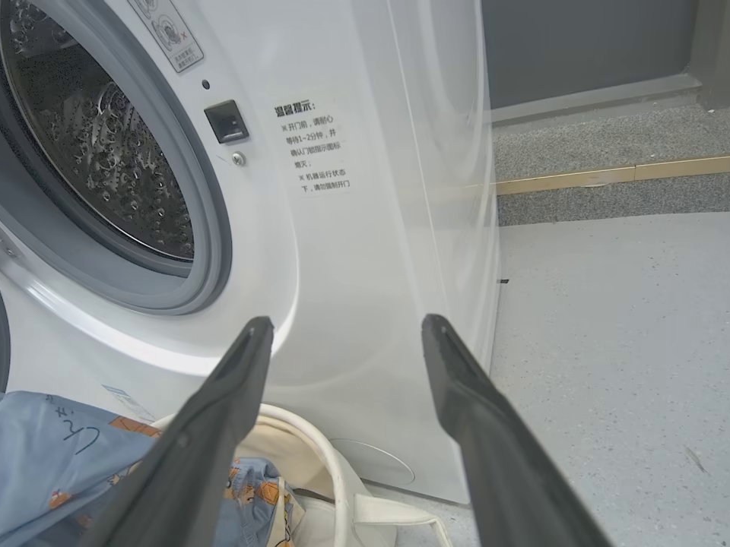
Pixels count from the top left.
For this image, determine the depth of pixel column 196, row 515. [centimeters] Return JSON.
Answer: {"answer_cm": 5.9}
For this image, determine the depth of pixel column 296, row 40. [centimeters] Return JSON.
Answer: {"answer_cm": 16.1}
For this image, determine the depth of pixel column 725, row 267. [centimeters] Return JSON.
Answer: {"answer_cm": 63.6}
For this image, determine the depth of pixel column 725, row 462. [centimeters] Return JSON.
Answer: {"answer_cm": 42.2}
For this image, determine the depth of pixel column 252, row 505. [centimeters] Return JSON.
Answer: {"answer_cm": 35.9}
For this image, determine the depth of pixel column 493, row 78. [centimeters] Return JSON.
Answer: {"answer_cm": 96.5}
